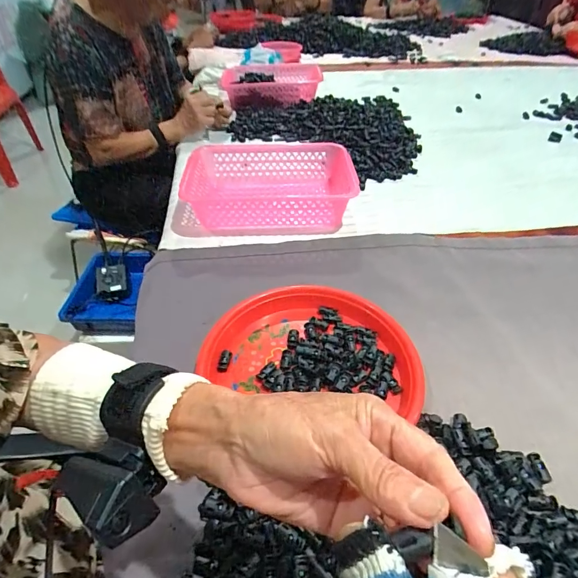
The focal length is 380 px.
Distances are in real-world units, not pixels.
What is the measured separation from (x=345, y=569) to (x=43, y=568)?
27.6 cm

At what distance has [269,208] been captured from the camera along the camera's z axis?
64.6 cm

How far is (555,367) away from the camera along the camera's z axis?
0.48 m

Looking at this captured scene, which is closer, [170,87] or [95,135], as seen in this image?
[95,135]

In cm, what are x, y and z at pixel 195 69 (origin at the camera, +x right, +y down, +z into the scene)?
(-35.4, -82.8, 143.0)

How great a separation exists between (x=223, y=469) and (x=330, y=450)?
64 mm

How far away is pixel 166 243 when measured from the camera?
65.9 cm

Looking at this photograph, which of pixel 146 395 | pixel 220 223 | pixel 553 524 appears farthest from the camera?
pixel 220 223

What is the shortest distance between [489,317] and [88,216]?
3.446 feet

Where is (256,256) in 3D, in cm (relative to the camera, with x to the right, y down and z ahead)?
(-5.5, -5.4, 63.7)

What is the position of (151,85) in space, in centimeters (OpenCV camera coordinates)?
(-36.0, -53.2, 99.2)

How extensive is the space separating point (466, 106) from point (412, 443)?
4.205 feet

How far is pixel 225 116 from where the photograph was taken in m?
1.03

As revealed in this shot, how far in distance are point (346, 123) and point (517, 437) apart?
807 millimetres

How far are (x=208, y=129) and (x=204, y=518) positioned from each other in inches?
38.05

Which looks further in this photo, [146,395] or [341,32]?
[341,32]

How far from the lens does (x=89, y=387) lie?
0.836ft

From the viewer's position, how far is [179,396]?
0.743 feet

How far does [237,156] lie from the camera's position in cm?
78.3

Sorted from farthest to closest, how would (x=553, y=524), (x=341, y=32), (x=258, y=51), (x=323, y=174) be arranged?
(x=341, y=32)
(x=258, y=51)
(x=323, y=174)
(x=553, y=524)

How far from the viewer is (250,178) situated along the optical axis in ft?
2.67

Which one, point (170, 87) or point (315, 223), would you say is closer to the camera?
point (315, 223)

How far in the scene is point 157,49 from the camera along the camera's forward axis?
3.273 ft
